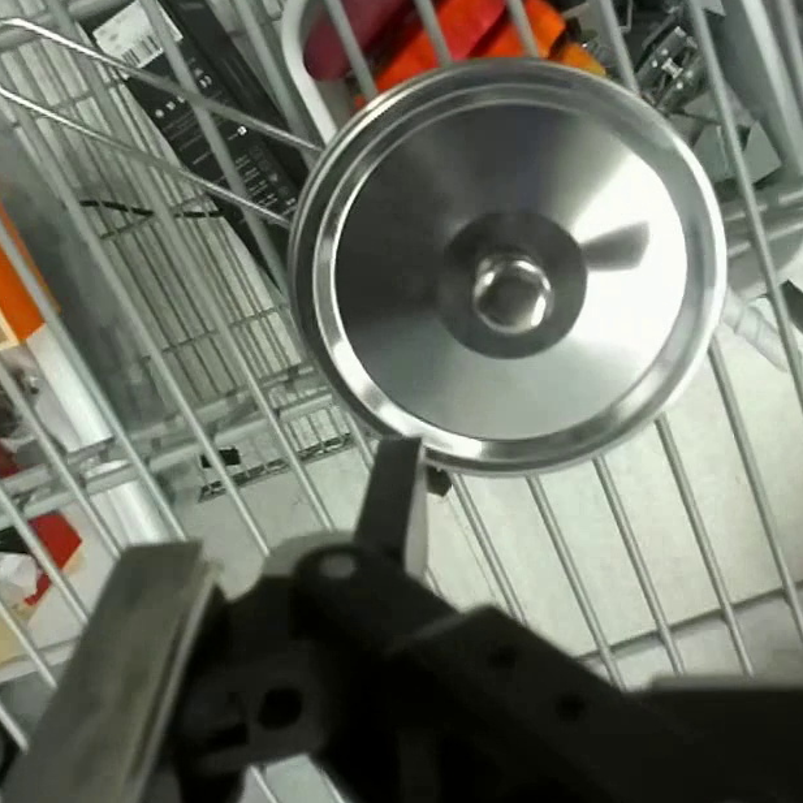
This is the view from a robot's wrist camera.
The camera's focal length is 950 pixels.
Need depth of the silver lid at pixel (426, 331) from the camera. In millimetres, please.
230 millimetres, roughly.
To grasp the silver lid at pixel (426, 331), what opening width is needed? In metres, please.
The silver lid at pixel (426, 331): about 0.10 metres.
